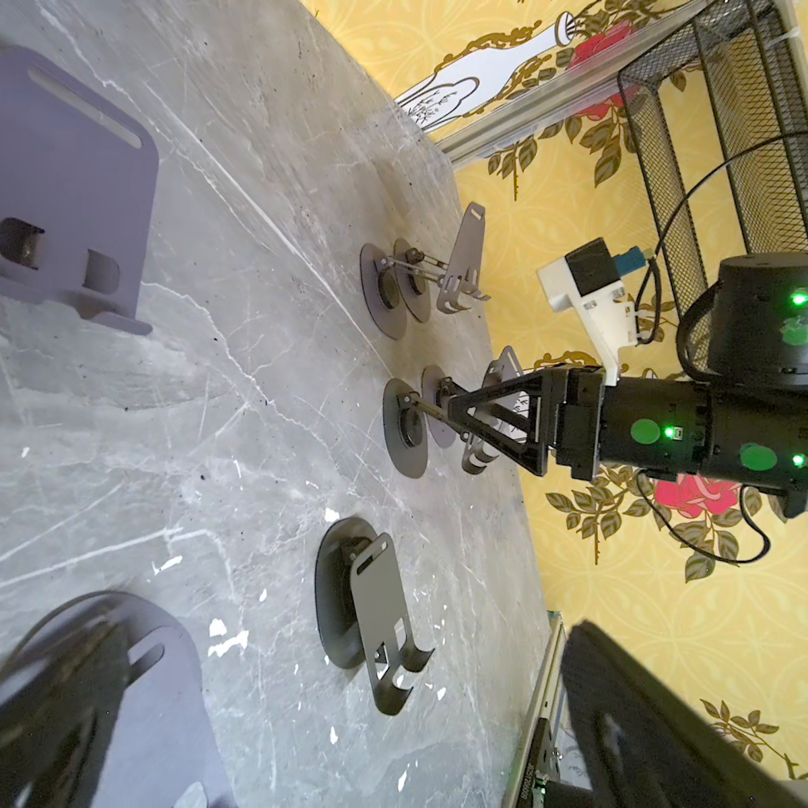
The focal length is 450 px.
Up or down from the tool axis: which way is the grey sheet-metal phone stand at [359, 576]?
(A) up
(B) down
(B) down
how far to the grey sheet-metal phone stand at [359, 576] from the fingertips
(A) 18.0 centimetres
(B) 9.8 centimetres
(A) 18.0 centimetres
